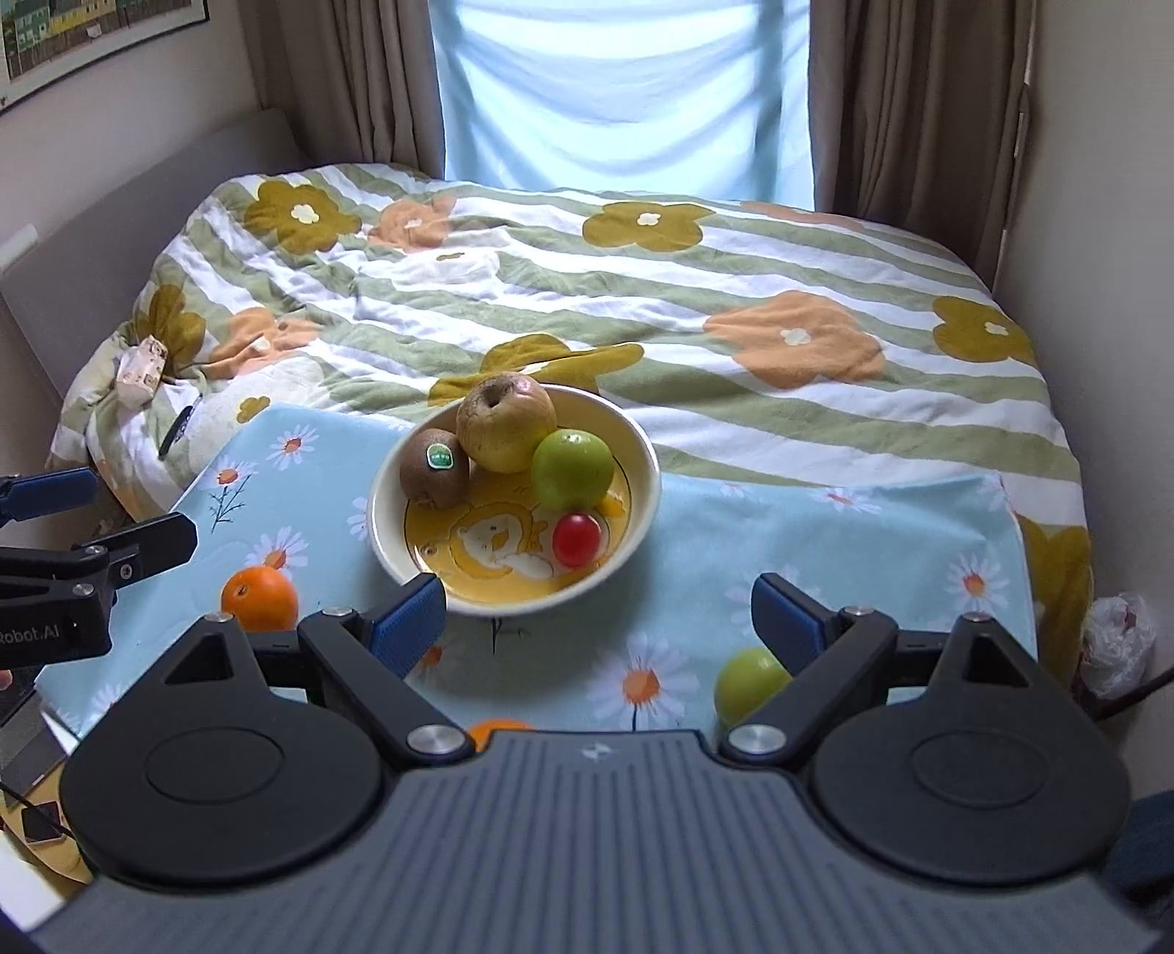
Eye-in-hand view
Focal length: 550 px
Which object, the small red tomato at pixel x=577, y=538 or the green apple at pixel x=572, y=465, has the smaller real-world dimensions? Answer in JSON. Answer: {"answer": "small red tomato"}
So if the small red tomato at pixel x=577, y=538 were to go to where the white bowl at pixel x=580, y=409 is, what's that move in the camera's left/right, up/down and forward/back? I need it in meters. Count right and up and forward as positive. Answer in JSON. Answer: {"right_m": 0.000, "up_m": 0.084, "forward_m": 0.082}
